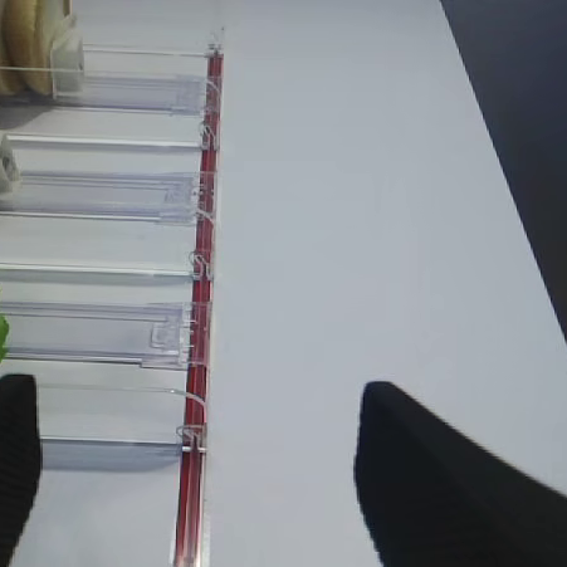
<question>what in-plane offset gets the end effector aligned with the red strip at (191,489) in the wrist cam view
A) left: 0.6 cm; up: 12.8 cm B) left: 0.6 cm; down: 12.8 cm</question>
<answer>B)</answer>
<question>How deep is the red strip at (191,489) relative to the fingertips, in the gripper's pointing direction?
A) 5.6 cm B) 12.7 cm C) 19.2 cm D) 8.4 cm</question>
<answer>B)</answer>
